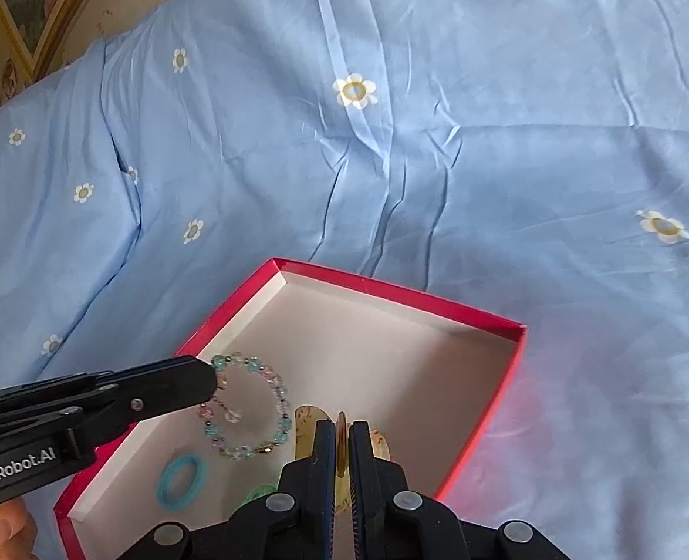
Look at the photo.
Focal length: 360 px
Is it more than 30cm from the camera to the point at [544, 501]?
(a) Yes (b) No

b

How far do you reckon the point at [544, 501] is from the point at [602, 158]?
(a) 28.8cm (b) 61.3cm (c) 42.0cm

a

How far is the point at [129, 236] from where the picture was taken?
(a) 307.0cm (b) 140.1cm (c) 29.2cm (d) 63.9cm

d

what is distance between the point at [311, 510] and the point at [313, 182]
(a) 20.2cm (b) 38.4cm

b

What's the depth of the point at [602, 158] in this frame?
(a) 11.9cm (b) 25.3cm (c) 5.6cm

b

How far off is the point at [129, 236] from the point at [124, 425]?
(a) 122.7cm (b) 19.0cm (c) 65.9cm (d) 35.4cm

c

